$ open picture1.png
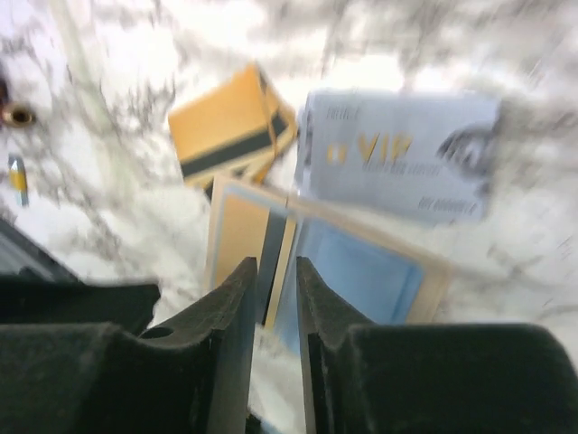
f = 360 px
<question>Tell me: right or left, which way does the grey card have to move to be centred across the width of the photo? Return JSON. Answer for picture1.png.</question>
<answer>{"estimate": "left"}</answer>
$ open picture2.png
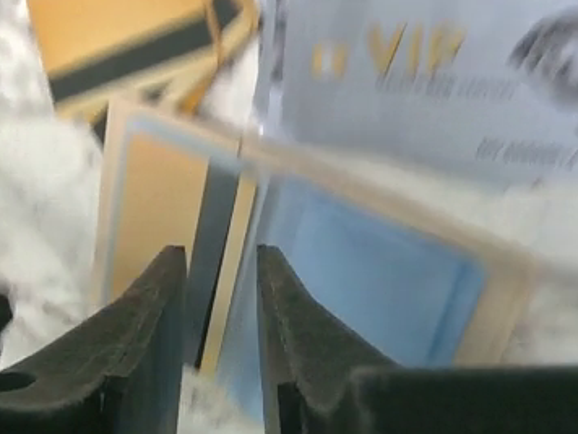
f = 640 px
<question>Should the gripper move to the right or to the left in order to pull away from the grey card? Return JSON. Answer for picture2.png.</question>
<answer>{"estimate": "left"}</answer>
